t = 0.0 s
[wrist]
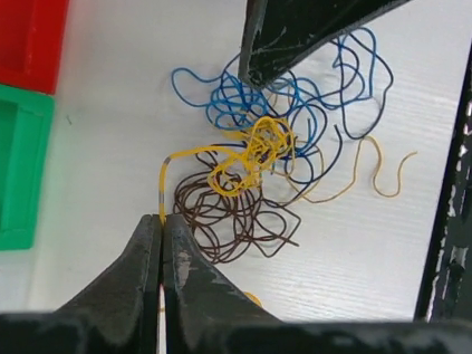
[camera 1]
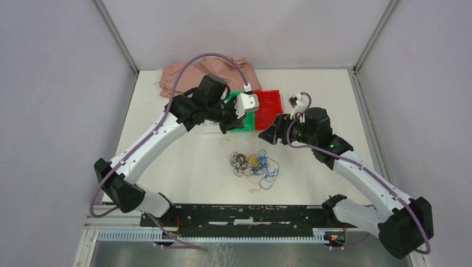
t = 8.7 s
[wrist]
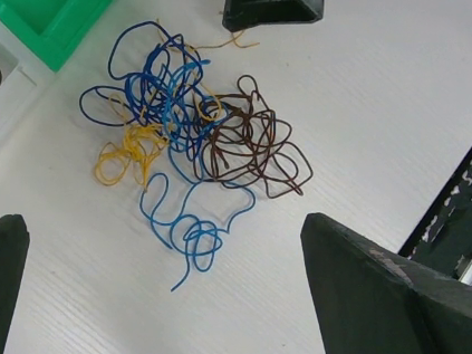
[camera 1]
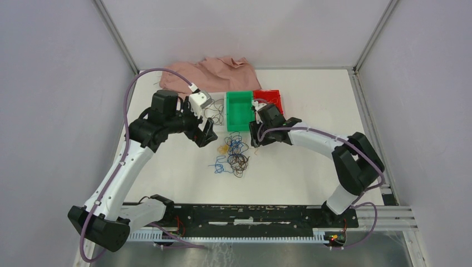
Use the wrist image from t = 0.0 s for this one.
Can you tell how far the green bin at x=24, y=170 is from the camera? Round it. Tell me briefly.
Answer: Roughly 14in from the viewpoint.
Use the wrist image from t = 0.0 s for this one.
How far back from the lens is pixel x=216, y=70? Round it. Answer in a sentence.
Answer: It's about 16in away.
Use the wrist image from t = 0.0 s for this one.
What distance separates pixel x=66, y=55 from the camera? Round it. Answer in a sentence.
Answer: That's 15in.
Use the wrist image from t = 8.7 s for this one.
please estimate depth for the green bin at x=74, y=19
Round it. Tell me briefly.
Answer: Estimated at 13in.
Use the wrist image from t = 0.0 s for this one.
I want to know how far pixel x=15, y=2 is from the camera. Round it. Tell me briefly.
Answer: About 15in from the camera.
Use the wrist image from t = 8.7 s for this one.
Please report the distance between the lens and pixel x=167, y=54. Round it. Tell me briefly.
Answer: Somewhere near 15in.
